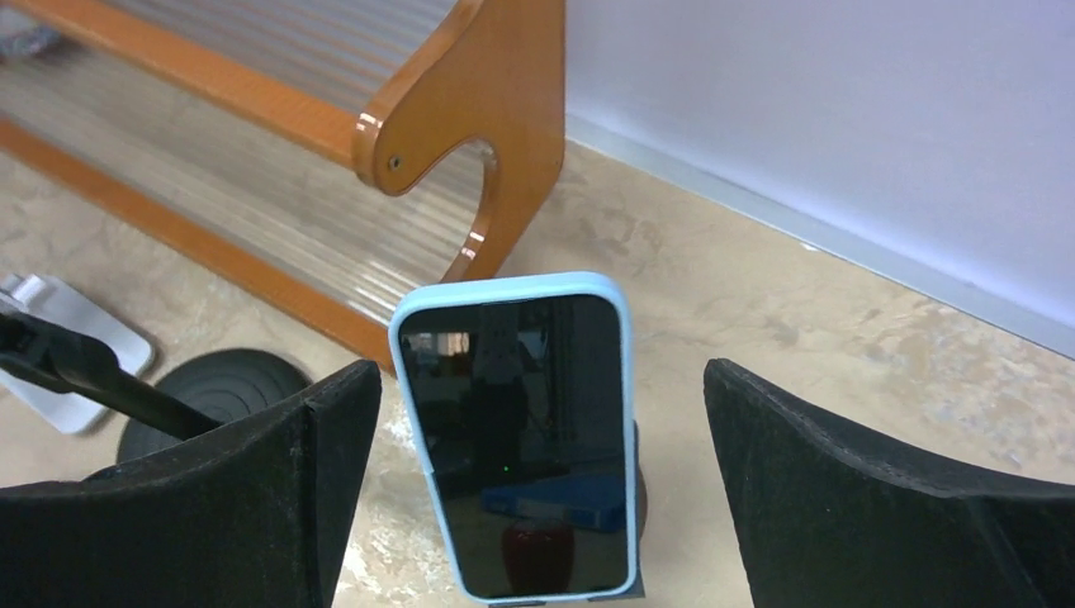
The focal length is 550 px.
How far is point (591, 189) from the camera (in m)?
0.391
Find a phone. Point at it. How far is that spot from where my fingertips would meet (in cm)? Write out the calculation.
Where the fingertips would meet: at (541, 369), depth ≈ 15.0 cm
Phone: at (521, 443), depth ≈ 19.4 cm
Forward = object depth − fingertip depth = 19.4 − 15.0 = 4.4 cm
Right of the fingertips ≈ -0.8 cm
Down from the fingertips ≈ 3.1 cm
Straight-line distance = √(forward² + right² + down²) = √(4.4² + (-0.8)² + 3.1²) = 5.4 cm
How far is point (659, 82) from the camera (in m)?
0.357
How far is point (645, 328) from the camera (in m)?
0.345
